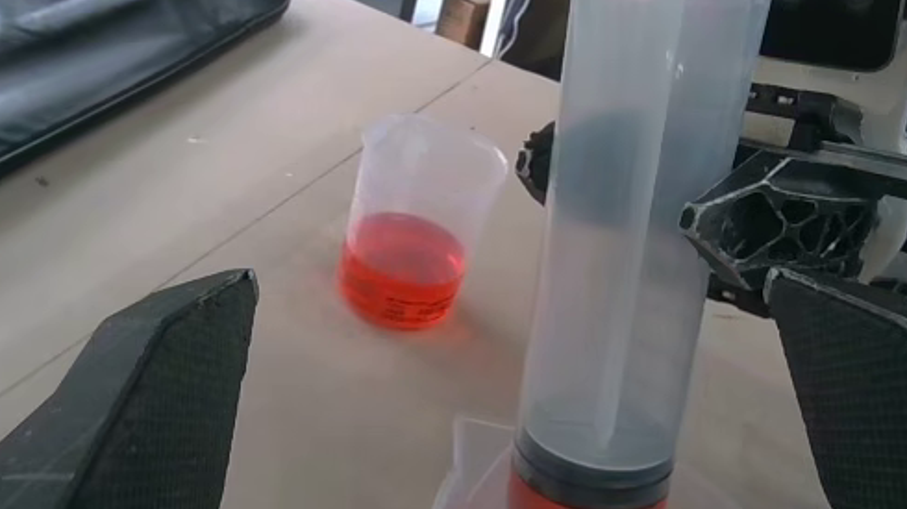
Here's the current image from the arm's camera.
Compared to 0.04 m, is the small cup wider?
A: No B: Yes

B

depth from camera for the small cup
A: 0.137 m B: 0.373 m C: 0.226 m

B

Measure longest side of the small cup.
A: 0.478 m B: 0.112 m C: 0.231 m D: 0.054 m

B

